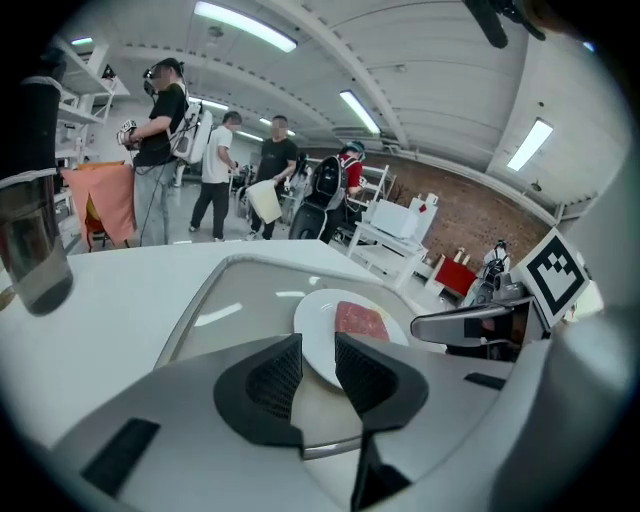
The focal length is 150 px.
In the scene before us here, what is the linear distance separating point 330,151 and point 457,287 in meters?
5.012

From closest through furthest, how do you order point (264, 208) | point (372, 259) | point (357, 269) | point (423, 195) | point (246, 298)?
point (246, 298) < point (357, 269) < point (372, 259) < point (264, 208) < point (423, 195)

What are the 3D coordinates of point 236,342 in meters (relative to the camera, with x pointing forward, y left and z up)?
(0.120, 0.076, -0.079)

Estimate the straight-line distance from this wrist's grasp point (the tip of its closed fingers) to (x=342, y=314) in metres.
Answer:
0.068

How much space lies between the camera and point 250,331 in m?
0.136

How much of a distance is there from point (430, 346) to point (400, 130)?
3.681m

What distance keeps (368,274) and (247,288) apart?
0.287m

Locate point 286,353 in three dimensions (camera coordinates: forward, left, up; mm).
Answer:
(78, 18, -56)

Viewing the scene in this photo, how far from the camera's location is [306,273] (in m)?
0.273

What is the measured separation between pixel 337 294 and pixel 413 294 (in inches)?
100.93

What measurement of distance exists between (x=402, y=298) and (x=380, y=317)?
158 millimetres

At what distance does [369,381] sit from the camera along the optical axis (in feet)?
0.205

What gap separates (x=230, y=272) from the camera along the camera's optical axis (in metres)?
0.201

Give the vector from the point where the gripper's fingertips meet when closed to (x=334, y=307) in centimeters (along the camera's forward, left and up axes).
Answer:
(10.2, -1.5, -1.9)

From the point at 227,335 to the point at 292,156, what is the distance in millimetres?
1874

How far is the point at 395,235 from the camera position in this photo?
1.165 m

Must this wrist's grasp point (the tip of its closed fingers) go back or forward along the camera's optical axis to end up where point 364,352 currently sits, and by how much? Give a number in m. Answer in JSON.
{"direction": "back", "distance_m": 0.040}

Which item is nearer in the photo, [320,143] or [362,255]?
[362,255]

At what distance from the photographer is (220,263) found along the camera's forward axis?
206 millimetres

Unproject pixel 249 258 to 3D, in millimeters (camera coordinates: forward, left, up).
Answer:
(247, 118, -2)

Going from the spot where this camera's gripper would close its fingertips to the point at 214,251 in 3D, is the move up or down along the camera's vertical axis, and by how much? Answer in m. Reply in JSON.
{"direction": "up", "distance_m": 0.064}

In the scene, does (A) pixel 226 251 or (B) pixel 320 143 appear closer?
(A) pixel 226 251

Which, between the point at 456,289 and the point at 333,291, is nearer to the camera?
the point at 333,291

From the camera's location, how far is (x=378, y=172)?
9.858 feet

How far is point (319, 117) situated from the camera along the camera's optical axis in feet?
9.979

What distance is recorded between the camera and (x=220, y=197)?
1.459 metres

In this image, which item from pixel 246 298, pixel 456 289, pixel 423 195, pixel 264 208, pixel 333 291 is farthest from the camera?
pixel 423 195
